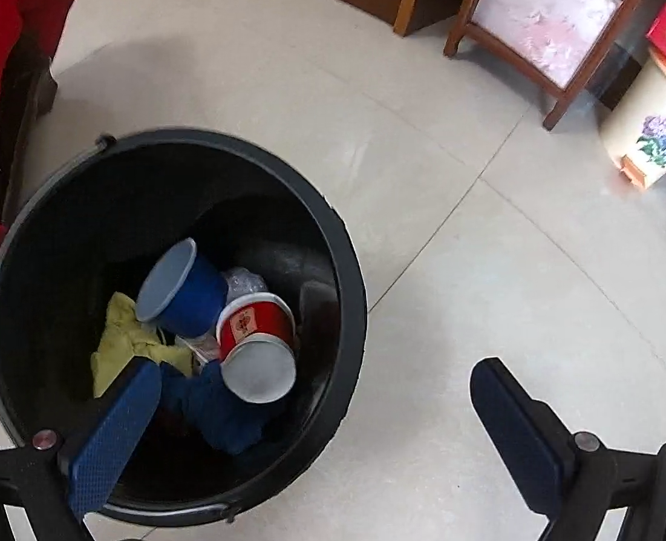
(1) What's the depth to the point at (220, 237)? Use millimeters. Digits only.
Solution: 329
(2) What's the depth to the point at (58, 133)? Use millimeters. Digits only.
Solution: 488
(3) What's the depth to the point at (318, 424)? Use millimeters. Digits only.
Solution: 170
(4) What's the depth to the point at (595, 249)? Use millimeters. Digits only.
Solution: 566
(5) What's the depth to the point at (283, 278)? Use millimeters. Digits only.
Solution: 324
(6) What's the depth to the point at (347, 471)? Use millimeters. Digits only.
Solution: 376
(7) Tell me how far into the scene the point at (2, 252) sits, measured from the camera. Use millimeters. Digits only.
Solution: 169
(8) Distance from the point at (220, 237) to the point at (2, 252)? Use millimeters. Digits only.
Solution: 196
